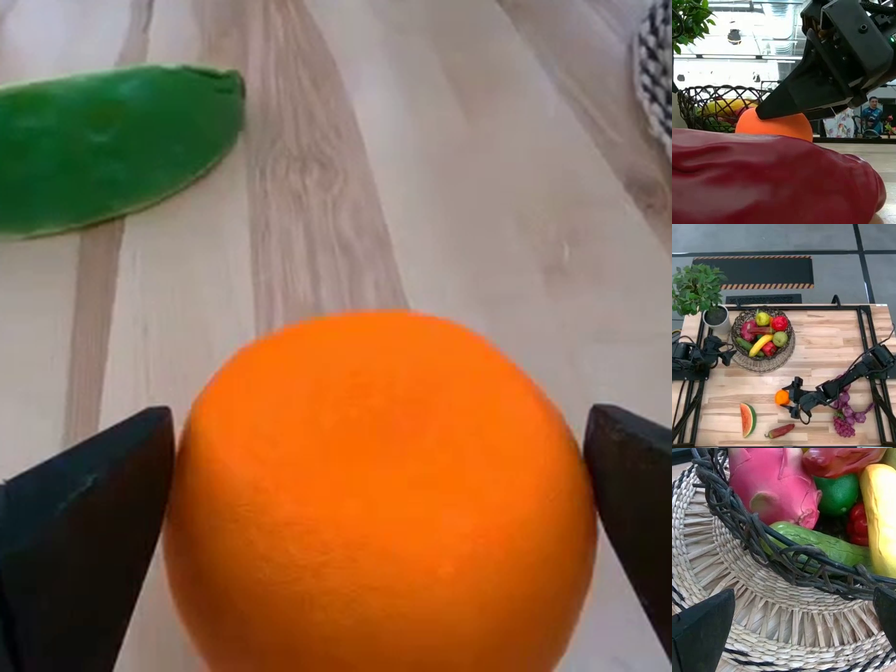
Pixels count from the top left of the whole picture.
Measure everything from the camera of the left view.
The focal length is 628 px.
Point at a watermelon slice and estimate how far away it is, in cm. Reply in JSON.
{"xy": [44, 149], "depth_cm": 20.0}
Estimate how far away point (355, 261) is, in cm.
20.6
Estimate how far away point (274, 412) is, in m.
0.097
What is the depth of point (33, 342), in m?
0.187
